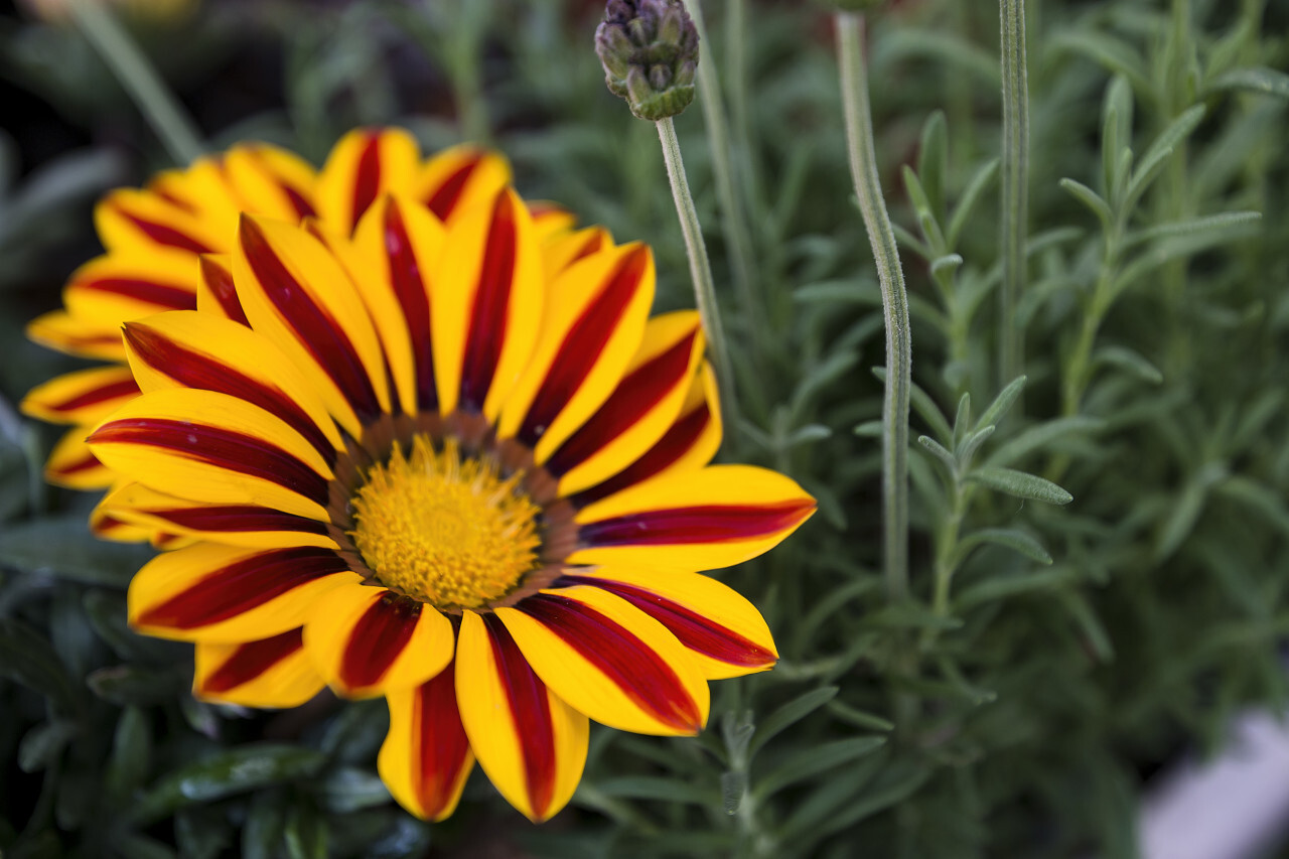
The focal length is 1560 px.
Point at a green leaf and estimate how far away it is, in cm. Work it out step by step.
Position in the image: (227, 776)
Opposite edges: (132, 810), (325, 756)
Size in the image = √((325 - 132)² + (810 - 756)²) = 200 px
Real size ≈ 2.4 cm
Distance = focal length × real size / size in the image = 1560 × 2.4 / 200 = 18.7 cm
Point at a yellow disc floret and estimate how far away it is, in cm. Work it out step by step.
Position in the image: (445, 527)
Opposite edges: (357, 491), (537, 563)
Size in the image = √((537 - 357)² + (563 - 491)²) = 194 px
Real size ≈ 2.4 cm
Distance = focal length × real size / size in the image = 1560 × 2.4 / 194 = 19.3 cm
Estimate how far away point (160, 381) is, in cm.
16.6
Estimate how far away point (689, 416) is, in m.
0.188
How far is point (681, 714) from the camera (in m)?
0.161
